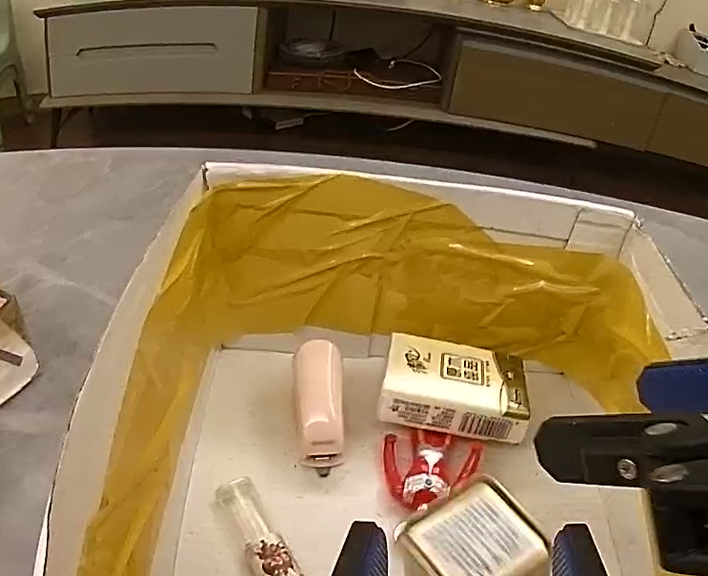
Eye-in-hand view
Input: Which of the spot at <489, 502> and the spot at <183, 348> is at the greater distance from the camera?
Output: The spot at <183, 348>.
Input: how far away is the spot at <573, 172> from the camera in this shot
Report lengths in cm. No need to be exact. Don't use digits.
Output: One hundred sixty-two centimetres.
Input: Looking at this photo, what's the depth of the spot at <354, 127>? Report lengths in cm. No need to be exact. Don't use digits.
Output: One hundred seventy-one centimetres.
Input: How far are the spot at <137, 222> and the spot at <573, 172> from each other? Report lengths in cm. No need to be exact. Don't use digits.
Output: One hundred forty-four centimetres.
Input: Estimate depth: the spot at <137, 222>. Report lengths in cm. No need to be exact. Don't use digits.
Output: Forty-six centimetres.
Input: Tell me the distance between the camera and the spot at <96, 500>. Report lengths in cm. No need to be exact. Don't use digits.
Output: Seventeen centimetres.
